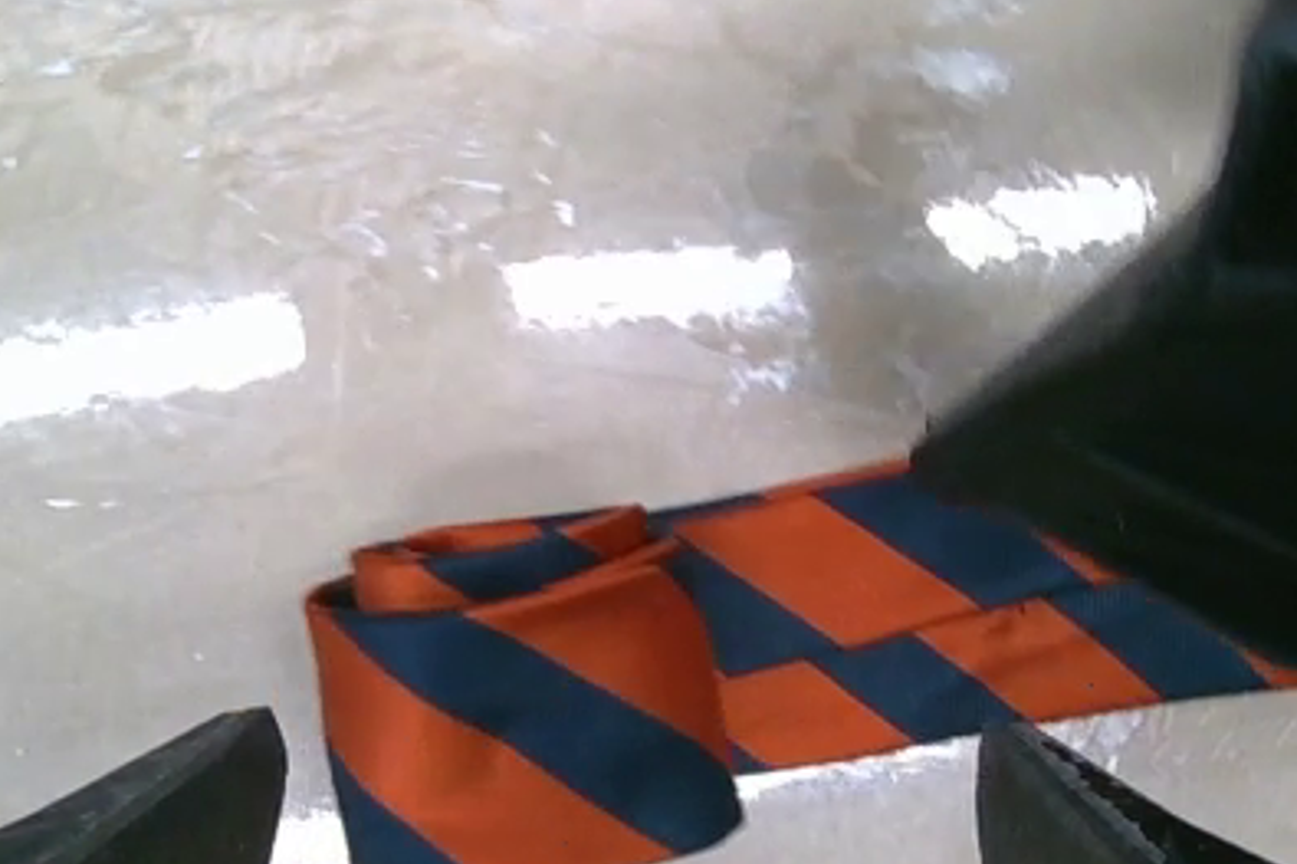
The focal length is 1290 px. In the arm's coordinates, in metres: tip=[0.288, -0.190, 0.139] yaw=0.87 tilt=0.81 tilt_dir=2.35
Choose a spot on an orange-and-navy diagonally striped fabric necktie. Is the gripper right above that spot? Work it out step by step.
Orange-and-navy diagonally striped fabric necktie: at (553, 691)
Where the gripper would land: (601, 661)
Offset right in the image ≈ -0.009 m
Offset up in the image ≈ -0.005 m
Image right, in the arm's axes = (cos(yaw), sin(yaw)) = (cos(0.87), sin(0.87)) = (0.645, 0.764)
Image up, in the arm's axes = (-sin(yaw), cos(yaw)) = (-0.764, 0.645)
Move = offset right · image right + offset up · image up = -0.009 · (0.645, 0.764) + (-0.005) · (-0.764, 0.645) = (-0.002, -0.010) m
New position = tip + move = (0.288, -0.190) + (-0.002, -0.010) = (0.286, -0.200) m
Length of the move = √((-0.002)² + (-0.010)²) = 0.010 m
Lined up (within 0.02 m)? 0.010 < 0.02, so yes
